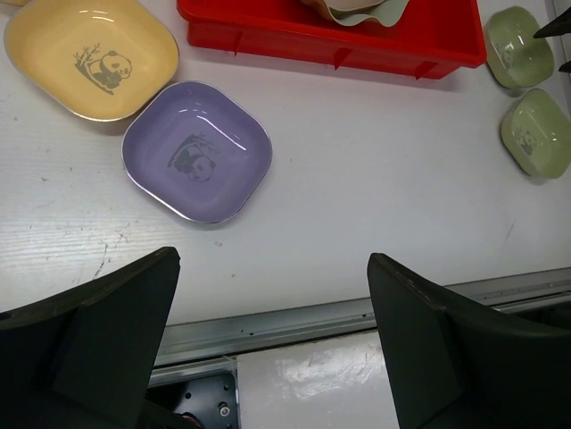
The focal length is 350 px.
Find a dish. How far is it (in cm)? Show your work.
Location: (536, 127)
Endpoints: (517, 105), (565, 170)
Apparent span = √((565 - 517)² + (170 - 105)²) = 81 px
Physical span ≈ 14.0 cm
Distance from the camera = focal length × physical span / apparent span = 350 × 14.0 / 81 = 60.5 cm
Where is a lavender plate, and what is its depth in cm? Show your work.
Location: (197, 152)
Endpoints: (143, 111), (250, 192)
Apparent span = √((250 - 143)² + (192 - 111)²) = 134 px
Physical span ≈ 14.4 cm
Distance from the camera = focal length × physical span / apparent span = 350 × 14.4 / 134 = 37.6 cm
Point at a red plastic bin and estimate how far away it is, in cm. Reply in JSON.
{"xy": [437, 37], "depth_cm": 56.4}
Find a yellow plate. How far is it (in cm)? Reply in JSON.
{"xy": [102, 55], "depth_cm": 39.1}
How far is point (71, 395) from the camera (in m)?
0.078
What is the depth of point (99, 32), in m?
0.392
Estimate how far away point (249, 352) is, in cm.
40.2
